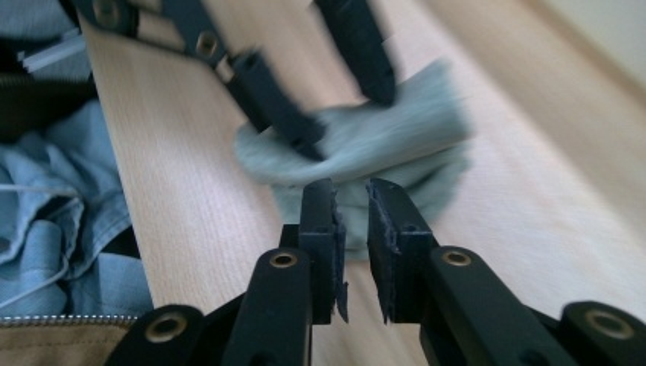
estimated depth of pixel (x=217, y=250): 5.4 inches.
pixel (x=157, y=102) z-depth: 6.7 inches.
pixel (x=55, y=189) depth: 7.2 inches.
